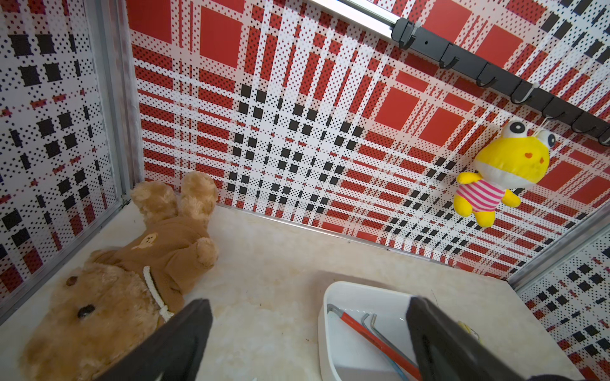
What's the horizontal offset of the brown plush bear from the tool tip in this view in cm?
Answer:
21.7 cm to the left.
22 cm forward along the gripper axis — would that still leave it short of the brown plush bear? Write 1 for yes and 0 for no.
Answer:
0
